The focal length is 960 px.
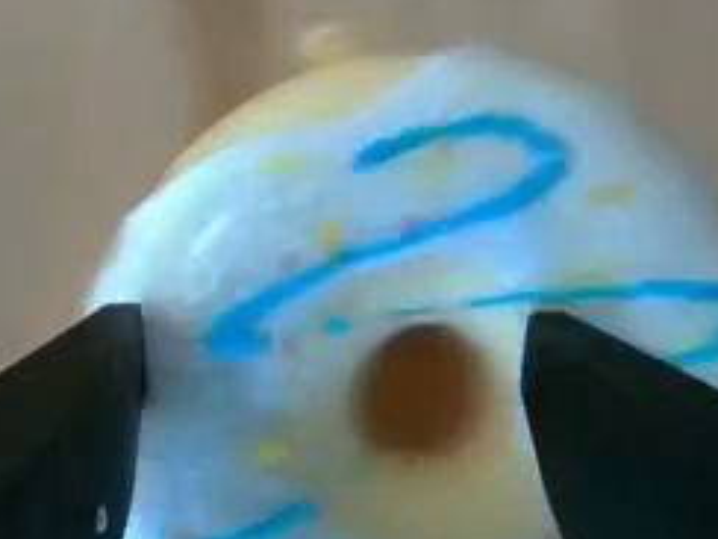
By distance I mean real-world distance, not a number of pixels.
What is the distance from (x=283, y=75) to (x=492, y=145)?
1.43 inches

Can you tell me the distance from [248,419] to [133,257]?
0.02 metres

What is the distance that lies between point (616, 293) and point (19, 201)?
77 millimetres

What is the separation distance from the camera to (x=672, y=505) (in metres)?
0.08

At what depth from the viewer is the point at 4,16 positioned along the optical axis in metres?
0.12

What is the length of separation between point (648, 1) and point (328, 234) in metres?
0.08

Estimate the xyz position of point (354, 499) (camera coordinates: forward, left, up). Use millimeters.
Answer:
(115, 1, -27)

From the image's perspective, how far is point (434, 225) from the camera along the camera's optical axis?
0.12 meters

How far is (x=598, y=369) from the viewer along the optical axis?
9.4cm

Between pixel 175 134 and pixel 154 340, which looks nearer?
pixel 154 340

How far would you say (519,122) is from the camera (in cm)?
11.7

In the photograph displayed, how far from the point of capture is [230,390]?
0.11 m

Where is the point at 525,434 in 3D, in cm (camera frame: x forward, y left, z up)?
(12.1, -2.0, -2.0)

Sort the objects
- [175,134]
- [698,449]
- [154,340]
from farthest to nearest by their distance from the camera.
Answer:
[175,134]
[154,340]
[698,449]

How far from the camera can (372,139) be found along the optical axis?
112 millimetres

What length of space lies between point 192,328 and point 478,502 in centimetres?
4.1

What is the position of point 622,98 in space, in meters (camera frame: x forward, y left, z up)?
(0.160, -0.043, 0.028)

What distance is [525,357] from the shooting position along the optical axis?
0.362 ft

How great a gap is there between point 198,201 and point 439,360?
0.04 m

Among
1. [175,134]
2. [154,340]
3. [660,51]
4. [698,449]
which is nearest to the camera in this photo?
[698,449]

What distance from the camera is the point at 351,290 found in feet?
0.37

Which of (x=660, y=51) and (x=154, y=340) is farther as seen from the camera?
(x=660, y=51)

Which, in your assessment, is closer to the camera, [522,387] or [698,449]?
[698,449]
